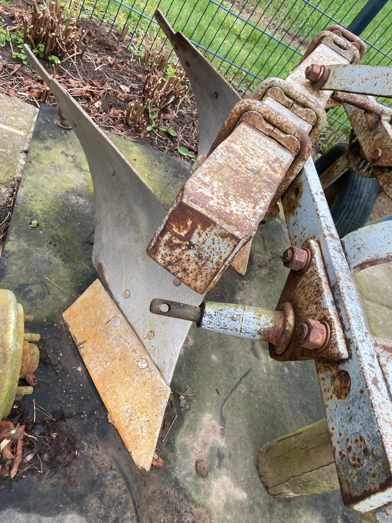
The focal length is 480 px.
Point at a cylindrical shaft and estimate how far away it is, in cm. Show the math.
Pixel: (227, 318)
Opposite edges: (149, 305), (285, 328)
Apparent size = sqrt((285 - 149)**2 + (328 - 305)**2) = 138 px
True size ~ 16.1 cm
Depth = focal length * true size / apparent size = 480 * 16.1 / 138 = 56.0 cm
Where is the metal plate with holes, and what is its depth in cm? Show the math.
Pixel: (125, 237)
Opposite edges: (27, 49), (171, 376)
Apparent size = sqrt((171 - 27)**2 + (376 - 49)**2) = 357 px
True size ~ 56.6 cm
Depth = focal length * true size / apparent size = 480 * 56.6 / 357 = 76.1 cm
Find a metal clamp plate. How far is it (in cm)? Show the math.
Pixel: (313, 307)
Opposite edges: (308, 241), (315, 358)
Apparent size = sqrt((315 - 308)**2 + (358 - 241)**2) = 117 px
True size ~ 13.6 cm
Depth = focal length * true size / apparent size = 480 * 13.6 / 117 = 55.8 cm
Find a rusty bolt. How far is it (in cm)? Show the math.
Pixel: (313, 334)
Opposite edges: (296, 330), (329, 337)
Apparent size = sqrt((329 - 296)**2 + (337 - 330)**2) = 34 px
True size ~ 3.6 cm
Depth = focal length * true size / apparent size = 480 * 3.6 / 34 = 50.8 cm
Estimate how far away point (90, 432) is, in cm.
70.6
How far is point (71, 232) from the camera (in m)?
0.90
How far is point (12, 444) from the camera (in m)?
0.65
